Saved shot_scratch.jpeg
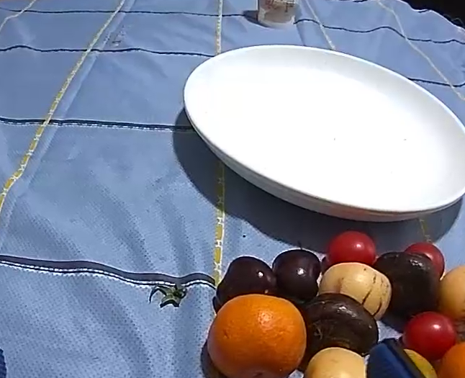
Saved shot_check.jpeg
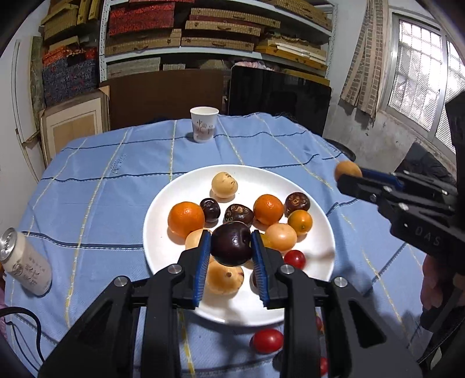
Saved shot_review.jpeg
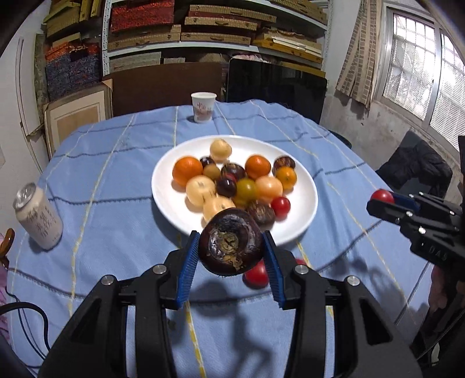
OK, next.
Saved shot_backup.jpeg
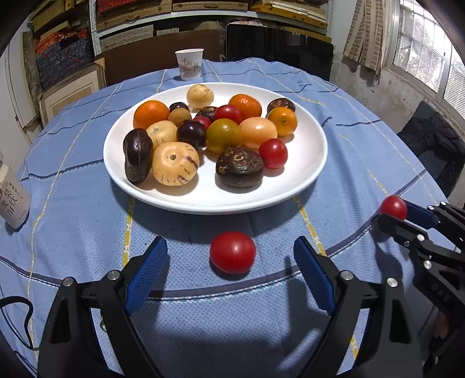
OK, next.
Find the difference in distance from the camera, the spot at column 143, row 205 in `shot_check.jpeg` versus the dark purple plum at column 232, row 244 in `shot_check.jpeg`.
I'd say 159 millimeters.

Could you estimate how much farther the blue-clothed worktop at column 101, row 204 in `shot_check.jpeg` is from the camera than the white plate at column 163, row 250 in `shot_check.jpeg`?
My estimate is 60 millimeters.

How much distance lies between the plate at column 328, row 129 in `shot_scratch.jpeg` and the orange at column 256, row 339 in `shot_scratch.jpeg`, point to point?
About 249 millimeters, straight-line.

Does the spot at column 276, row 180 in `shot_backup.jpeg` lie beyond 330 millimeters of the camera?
No.

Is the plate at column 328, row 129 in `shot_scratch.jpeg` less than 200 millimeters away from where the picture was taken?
No.

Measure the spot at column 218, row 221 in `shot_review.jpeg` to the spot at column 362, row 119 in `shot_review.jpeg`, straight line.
Straight line: 1696 millimeters.

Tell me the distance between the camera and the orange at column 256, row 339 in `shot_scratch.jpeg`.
It's roughly 186 millimeters from the lens.

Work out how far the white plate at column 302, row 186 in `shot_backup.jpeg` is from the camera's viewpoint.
125 millimeters or so.

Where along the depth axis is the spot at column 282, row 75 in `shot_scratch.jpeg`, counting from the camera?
That's 446 millimeters.

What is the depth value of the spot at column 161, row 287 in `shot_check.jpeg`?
I'd estimate 63 millimeters.

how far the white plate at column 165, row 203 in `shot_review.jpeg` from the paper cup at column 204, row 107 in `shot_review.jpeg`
Close to 344 millimeters.

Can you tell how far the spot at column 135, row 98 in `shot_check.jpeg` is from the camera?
The depth is 974 millimeters.

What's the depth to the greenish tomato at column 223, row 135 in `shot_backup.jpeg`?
Depth: 164 millimeters.

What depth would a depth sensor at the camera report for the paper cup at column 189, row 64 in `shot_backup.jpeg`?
Estimated at 351 millimeters.

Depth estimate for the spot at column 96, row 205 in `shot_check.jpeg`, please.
Roughly 252 millimeters from the viewpoint.

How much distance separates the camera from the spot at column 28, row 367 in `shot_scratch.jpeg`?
198 millimeters, roughly.

